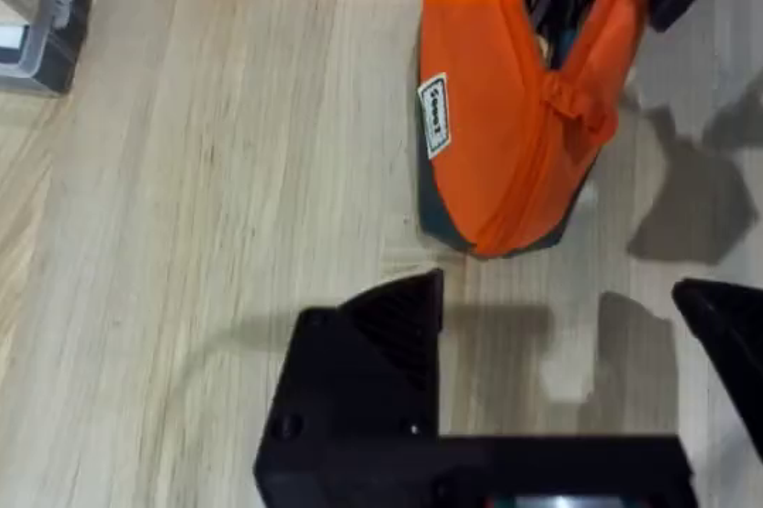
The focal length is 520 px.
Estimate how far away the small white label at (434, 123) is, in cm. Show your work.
Real size ≈ 3.7 cm
Edges: (432, 79), (436, 155)
Apparent size = √((436 − 432)² + (155 − 79)²) = 76 px
Depth = focal length × real size ÷ apparent size = 520 × 3.7 ÷ 76 = 25.3 cm
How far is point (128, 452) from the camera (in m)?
0.261
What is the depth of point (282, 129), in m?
0.292
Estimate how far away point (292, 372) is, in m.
0.141
